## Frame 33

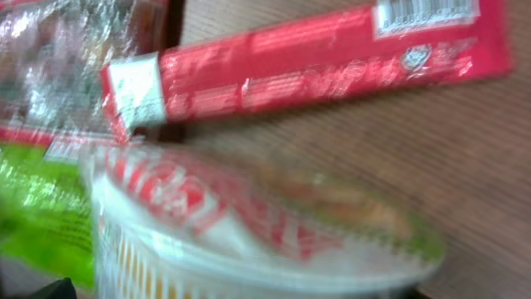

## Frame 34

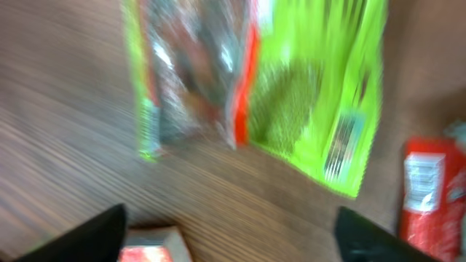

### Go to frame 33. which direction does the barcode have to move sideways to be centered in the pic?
left

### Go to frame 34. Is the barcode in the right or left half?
right

